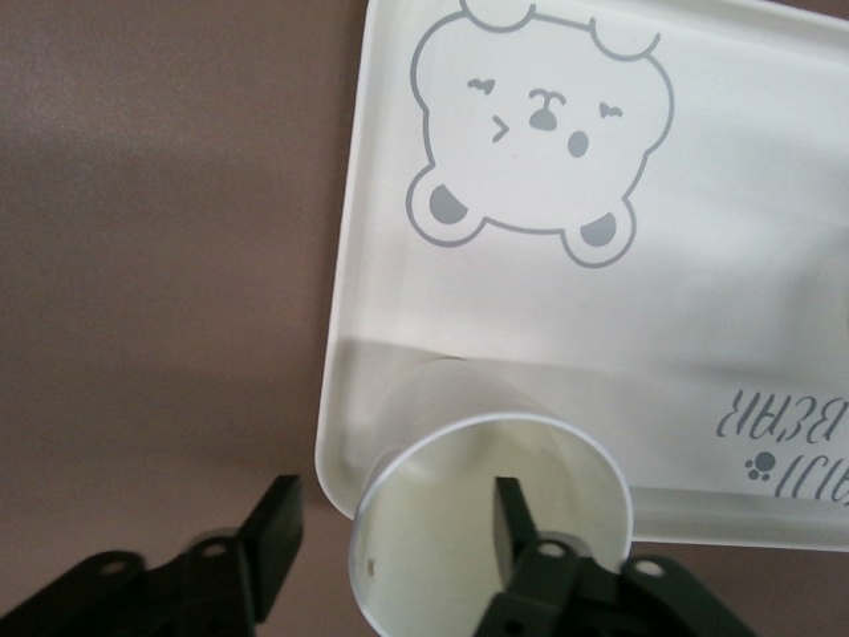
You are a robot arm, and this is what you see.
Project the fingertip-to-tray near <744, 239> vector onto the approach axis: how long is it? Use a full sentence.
Counting only the direction the gripper points, the tray near <744, 239> is ahead of the jaw tips by 6.0 cm.

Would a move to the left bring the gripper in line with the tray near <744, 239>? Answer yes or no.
No.

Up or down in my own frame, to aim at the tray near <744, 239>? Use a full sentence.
To face the tray near <744, 239> head-on, the arm should shift in its camera frame up.

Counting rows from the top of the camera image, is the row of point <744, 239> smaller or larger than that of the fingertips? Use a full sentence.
The row number is smaller for point <744, 239>.

